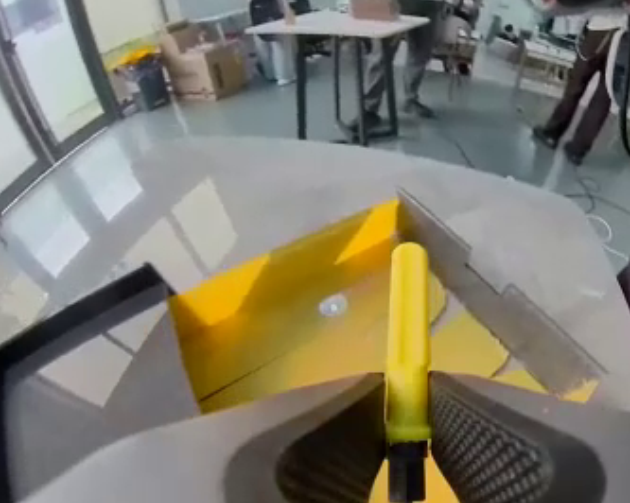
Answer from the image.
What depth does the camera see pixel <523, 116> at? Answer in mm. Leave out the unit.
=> 1812
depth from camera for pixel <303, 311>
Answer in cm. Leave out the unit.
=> 21.9
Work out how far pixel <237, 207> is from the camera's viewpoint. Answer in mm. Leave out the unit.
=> 321
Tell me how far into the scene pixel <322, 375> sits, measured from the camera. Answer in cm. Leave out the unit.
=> 18.9
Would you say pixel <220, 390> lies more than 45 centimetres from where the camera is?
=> No
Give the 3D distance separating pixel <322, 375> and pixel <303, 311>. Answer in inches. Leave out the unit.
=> 2.0
